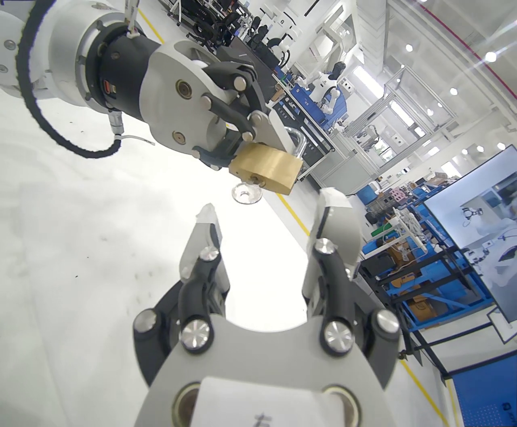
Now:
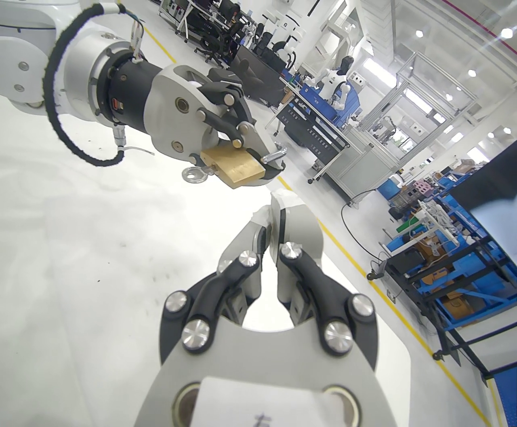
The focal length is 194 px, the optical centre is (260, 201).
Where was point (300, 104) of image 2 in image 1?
[290, 103]
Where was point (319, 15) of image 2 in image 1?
[315, 17]
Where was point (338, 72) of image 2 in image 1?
[330, 77]
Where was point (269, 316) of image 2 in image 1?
[249, 312]
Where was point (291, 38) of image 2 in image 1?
[287, 36]
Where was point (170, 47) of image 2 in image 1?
[161, 29]
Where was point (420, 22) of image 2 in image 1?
[411, 37]
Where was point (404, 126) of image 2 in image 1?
[386, 136]
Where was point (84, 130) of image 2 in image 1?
[66, 112]
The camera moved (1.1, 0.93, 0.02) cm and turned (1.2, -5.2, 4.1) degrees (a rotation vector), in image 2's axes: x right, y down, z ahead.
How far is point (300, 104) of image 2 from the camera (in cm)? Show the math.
In image 1: (290, 103)
Lens distortion: small
Corrected for the turn = (290, 103) rotated by (-1.2, 5.2, -4.1) degrees = (301, 104)
Shift in x = 301 − 300 = 1 px, too small to triangulate
Depth ≈ 272.5 cm
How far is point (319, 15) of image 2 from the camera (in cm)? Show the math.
In image 1: (315, 17)
Lens distortion: too large to triangulate
Depth ≈ 469.3 cm
